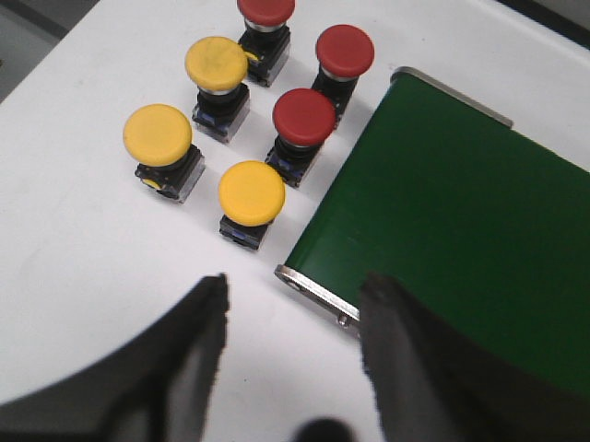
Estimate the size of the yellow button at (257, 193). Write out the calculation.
Physical span ≈ 3.7 cm
Edges: (218, 193), (284, 193)
Span in pixels = 284 - 218 = 66 px
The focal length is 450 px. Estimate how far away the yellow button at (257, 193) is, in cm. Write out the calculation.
Depth = focal length * physical span / span in pixels = 450 * 3.7 / 66 = 25.2 cm
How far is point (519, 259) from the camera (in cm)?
26.2
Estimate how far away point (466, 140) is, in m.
0.28
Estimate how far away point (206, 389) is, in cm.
10.5
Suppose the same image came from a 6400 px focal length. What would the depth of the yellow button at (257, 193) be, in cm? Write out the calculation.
Depth = focal length * physical span / span in pixels = 6400 * 3.7 / 66 = 358.8 cm
